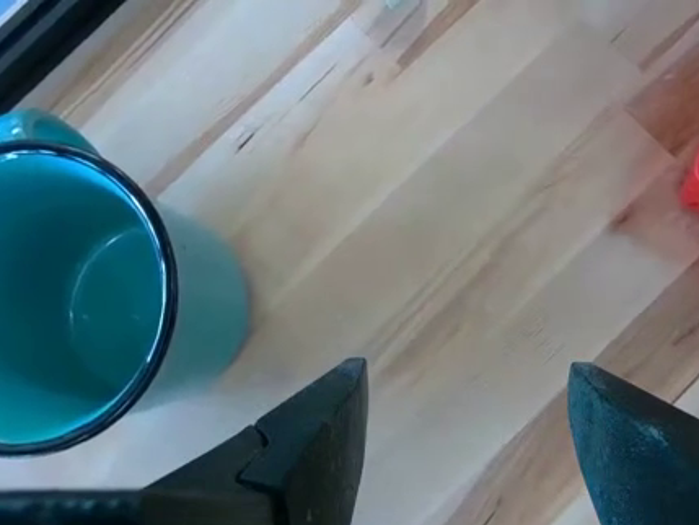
Suppose a robot drags the teal cup a little to the left. Relative to the image, is that away from the centre or toward the centre?
away from the centre
To place a caption next to the teal cup inside the gap between the teal cup and the gripper, should it sit to the left or right of the teal cup?
right
